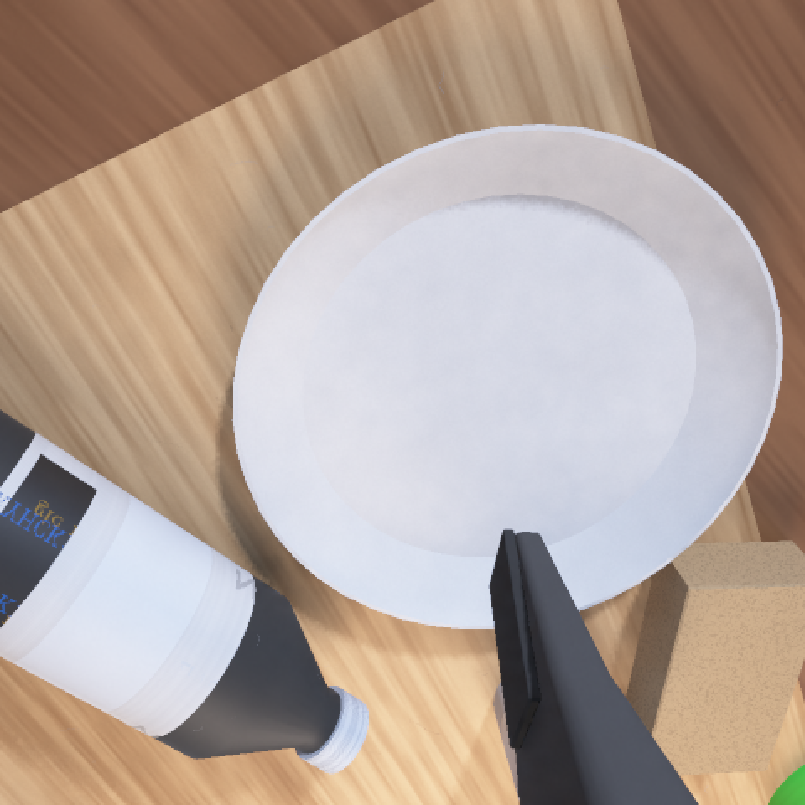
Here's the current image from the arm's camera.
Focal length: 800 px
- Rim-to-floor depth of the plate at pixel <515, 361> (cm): 1.6
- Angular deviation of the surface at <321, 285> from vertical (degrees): 59
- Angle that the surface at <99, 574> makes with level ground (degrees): 46
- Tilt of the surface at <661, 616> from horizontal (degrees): 90
